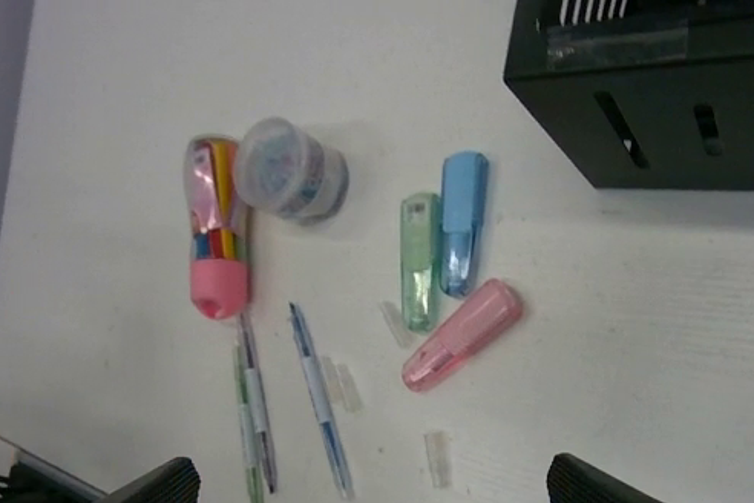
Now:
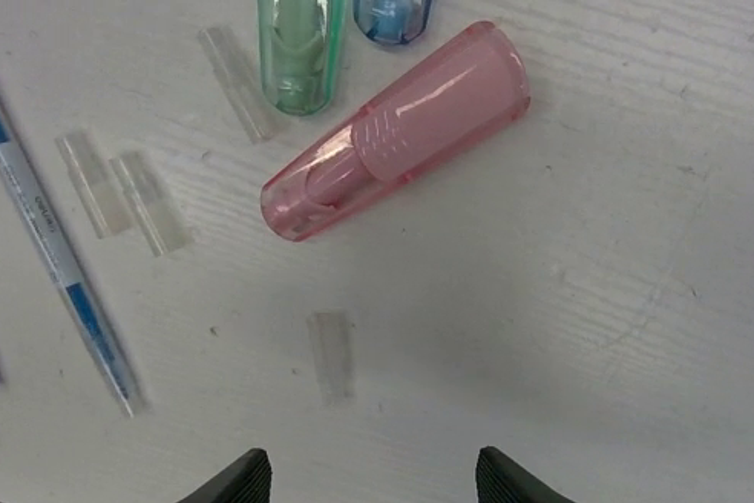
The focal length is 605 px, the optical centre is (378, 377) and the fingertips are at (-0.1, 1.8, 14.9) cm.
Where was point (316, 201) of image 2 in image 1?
[426, 369]
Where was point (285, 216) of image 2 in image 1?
[413, 380]
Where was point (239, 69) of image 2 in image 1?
[395, 317]
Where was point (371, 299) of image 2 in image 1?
[457, 423]
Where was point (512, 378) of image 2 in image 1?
[539, 463]
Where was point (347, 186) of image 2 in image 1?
[440, 360]
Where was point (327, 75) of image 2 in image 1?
[431, 312]
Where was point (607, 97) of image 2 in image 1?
[561, 303]
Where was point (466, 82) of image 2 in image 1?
[489, 304]
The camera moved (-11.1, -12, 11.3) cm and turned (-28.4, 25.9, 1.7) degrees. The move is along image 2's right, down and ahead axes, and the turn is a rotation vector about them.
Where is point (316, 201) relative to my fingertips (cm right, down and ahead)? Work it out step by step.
Match in image 1: (426, 369)
Lens distortion: small
Without the rotation = (426, 369) rotated by (28.4, -25.9, -1.7) degrees = (114, 22)
Shift in x = 114 - 316 = -202 px
Pixels from centre = 114 - 378 = -264 px
Depth = (focal length · move right - pixels from centre · move ahead) / shift = (605 · (-11.1) - (-264) · 11.3) / (-202) = (-6715.5 - (-2983.2)) / (-202) = -3732.3 / (-202) = 18.5 cm
Right of the camera = (x - centre x) · depth / focal length = (316 - 378) · 18.5 / 605 = -1.9 cm
Down from the camera = (y - centre y) · depth / focal length = (201 - 377) · 18.5 / 605 = -5.4 cm
Offset = (right, down, depth) - fingertips = (-1.9, -5.4, 18.5) - (-0.1, 1.8, 14.9) = (-1.8, -7.2, 3.6) cm
Between the fingers? no
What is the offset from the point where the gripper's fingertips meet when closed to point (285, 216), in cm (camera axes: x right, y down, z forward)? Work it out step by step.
Match in image 1: (413, 380)
Lens distortion: small
Without the rotation = (413, 380) rotated by (28.4, -25.9, -1.7) degrees = (98, 36)
Shift in x = 98 - 285 = -187 px
Pixels from centre = 98 - 378 = -280 px
Depth = (focal length · move right - pixels from centre · move ahead) / shift = (605 · (-11.1) - (-280) · 11.3) / (-187) = (-6715.5 - (-3164)) / (-187) = -3551.5 / (-187) = 19.0 cm
Right of the camera = (x - centre x) · depth / focal length = (285 - 378) · 19.0 / 605 = -2.9 cm
Down from the camera = (y - centre y) · depth / focal length = (216 - 377) · 19.0 / 605 = -5.1 cm
Offset = (right, down, depth) - fingertips = (-2.9, -5.1, 19.0) - (-0.1, 1.8, 14.9) = (-2.8, -6.9, 4.1) cm
Between the fingers? no
